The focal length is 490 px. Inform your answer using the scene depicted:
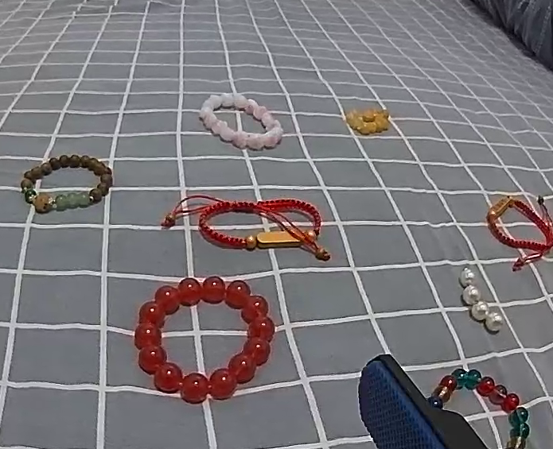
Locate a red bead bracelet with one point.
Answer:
(204, 338)

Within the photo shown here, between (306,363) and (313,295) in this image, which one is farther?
(313,295)

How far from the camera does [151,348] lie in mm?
233

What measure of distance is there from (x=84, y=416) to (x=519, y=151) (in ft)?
1.525

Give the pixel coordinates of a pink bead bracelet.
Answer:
(239, 119)

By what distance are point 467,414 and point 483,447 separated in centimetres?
18.0

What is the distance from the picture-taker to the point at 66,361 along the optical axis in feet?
0.719

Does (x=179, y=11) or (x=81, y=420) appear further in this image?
(x=179, y=11)

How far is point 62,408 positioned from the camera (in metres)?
0.199

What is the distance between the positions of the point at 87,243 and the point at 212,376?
0.114 meters

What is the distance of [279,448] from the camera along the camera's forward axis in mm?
205

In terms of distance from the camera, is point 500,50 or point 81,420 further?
point 500,50

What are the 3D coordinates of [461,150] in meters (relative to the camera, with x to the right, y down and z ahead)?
(0.178, -0.068, 0.438)

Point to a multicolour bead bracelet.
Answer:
(486, 401)

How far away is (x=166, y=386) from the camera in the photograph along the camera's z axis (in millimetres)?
221

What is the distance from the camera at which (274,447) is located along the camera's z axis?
20.5 centimetres

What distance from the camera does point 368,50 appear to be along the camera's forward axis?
0.626m

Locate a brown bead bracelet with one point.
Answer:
(68,187)

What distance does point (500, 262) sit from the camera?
0.334 metres

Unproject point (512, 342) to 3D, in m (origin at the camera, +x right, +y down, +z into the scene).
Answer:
(0.153, 0.071, 0.280)

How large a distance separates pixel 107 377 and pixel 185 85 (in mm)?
316
